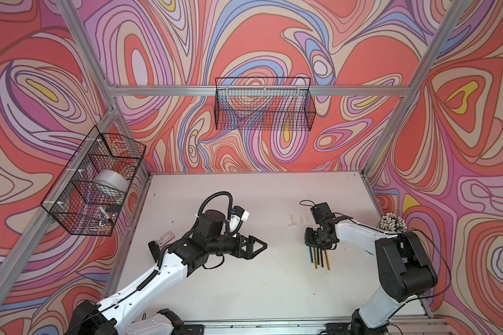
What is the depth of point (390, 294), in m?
0.502
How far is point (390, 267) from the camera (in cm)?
48.2
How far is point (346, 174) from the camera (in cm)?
125.6
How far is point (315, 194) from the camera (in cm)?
113.6
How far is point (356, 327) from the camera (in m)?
0.664
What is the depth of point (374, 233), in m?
0.562
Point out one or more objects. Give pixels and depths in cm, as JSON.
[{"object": "aluminium frame corner post", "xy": [145, 170], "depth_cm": 122.3}, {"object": "silver tape roll", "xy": [114, 184], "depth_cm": 73.9}]
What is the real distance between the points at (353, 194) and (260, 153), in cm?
50.7
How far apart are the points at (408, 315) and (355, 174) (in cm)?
68.5
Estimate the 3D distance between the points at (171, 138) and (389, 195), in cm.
106.3
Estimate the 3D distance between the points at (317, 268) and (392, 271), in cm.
43.8
